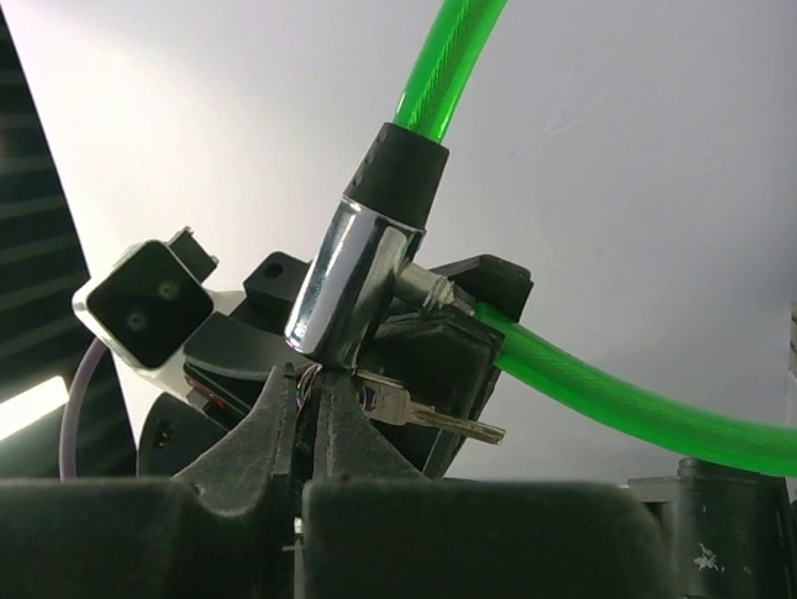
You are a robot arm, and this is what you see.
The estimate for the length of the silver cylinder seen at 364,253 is 39 millimetres.
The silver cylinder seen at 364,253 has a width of 21 millimetres.
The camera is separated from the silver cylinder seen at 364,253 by 139 millimetres.
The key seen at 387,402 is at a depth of 153 millimetres.
